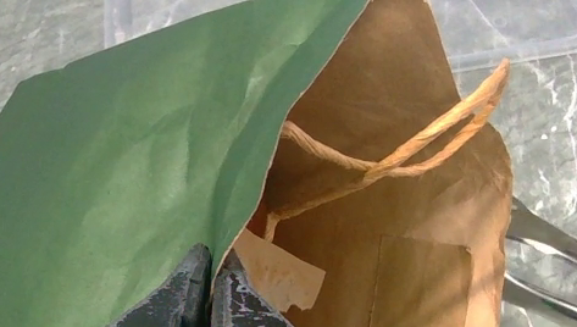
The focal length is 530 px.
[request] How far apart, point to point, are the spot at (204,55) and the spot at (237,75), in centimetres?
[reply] Best guess: 2.2 cm.
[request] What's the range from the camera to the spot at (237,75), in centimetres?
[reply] Roughly 17.7 cm from the viewpoint.
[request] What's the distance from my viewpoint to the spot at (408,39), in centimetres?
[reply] Maybe 17.9 cm.
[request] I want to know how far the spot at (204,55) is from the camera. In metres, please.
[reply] The depth is 0.192 m.
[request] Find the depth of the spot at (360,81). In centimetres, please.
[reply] Its depth is about 19.0 cm.
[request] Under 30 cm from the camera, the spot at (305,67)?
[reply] yes
